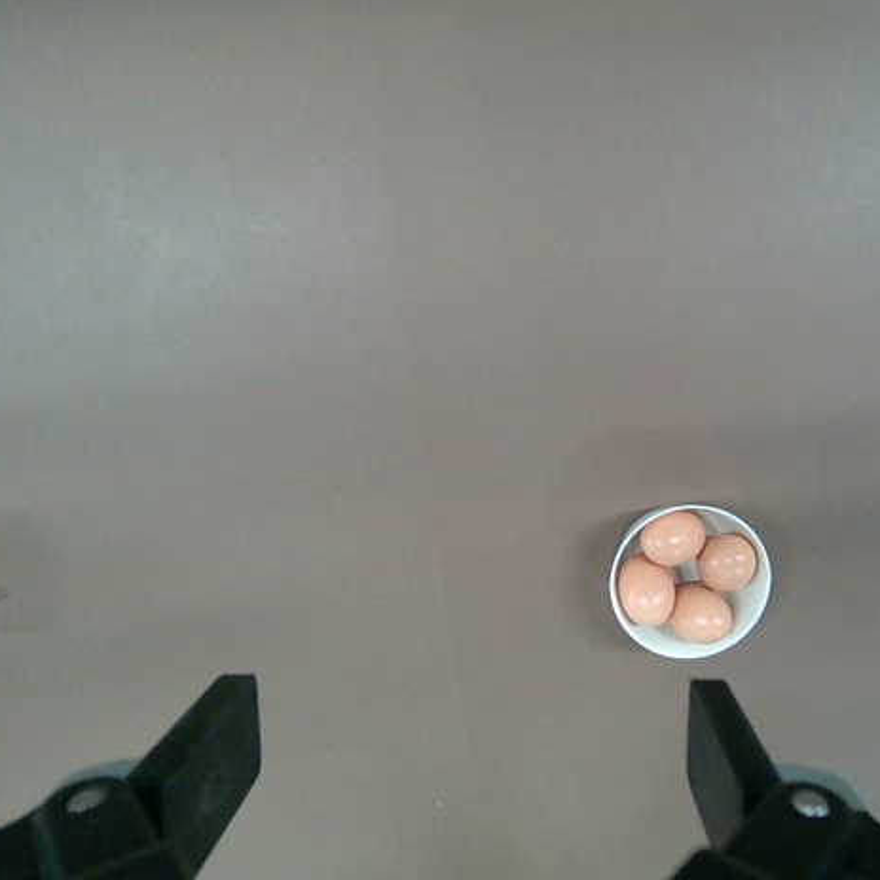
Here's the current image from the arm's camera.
What distance along the pointing axis separates the jaws from the bowl at (748, 604)?
[A] 68.3 cm [B] 19.6 cm [C] 36.6 cm [D] 127.6 cm
Answer: [C] 36.6 cm
if the hand moves 20 cm straight ahead, does it still fall short of the brown egg at (643, 585)
[A] Yes [B] No
Answer: [A] Yes
Is the brown egg at (643, 585) to the gripper's left or to its right?
[A] right [B] left
Answer: [A] right
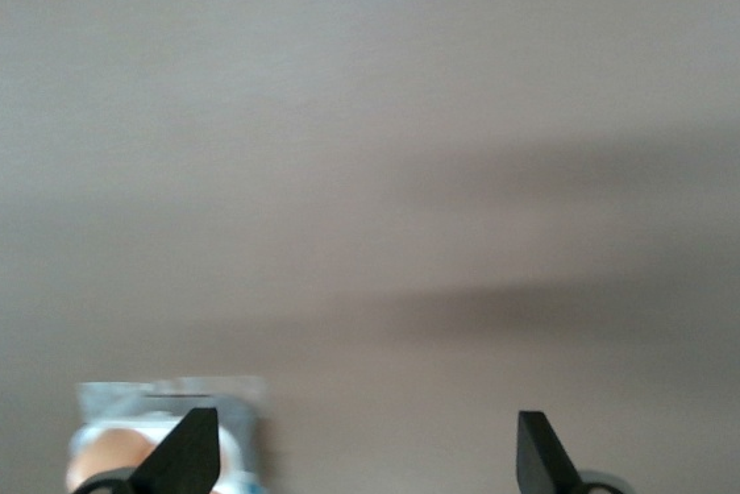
What distance along the pointing axis separates the jaws from the brown egg at (117, 448)?
[A] 23.0 cm [B] 12.8 cm [C] 7.2 cm [D] 41.0 cm
Answer: [B] 12.8 cm
Is the brown egg at (117, 448) to the gripper's left or to its right?
[A] right [B] left
Answer: [B] left
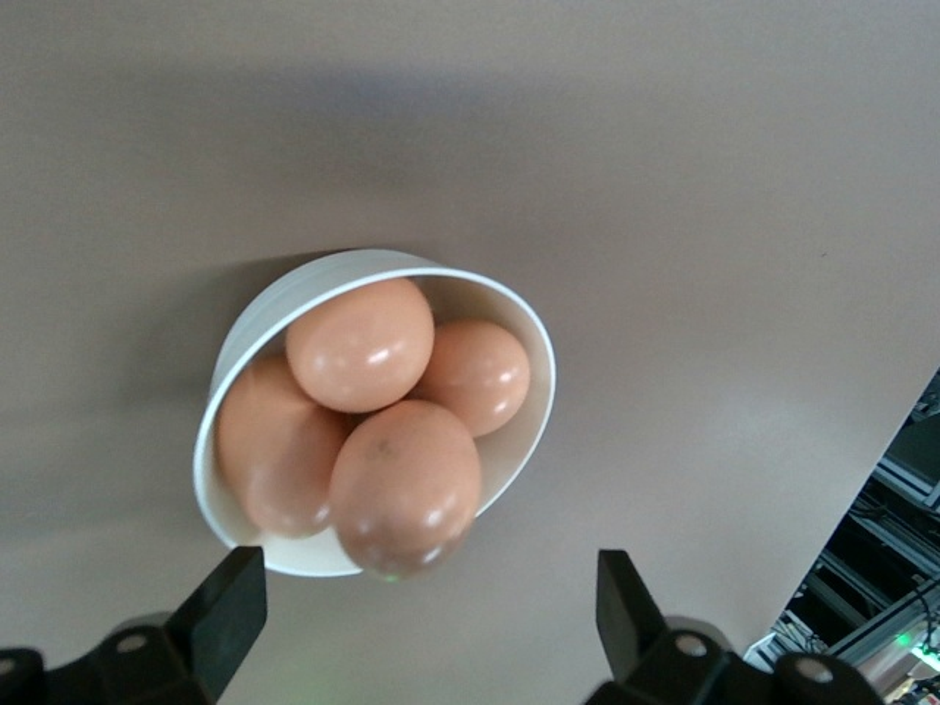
What distance along the pointing axis separates the jaws from the bowl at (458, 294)?
[A] 1.4 cm [B] 2.3 cm [C] 3.6 cm [D] 0.9 cm
Answer: [C] 3.6 cm
Is the brown egg at (357, 348) to the gripper's left or to its right?
[A] right [B] left
Answer: [B] left
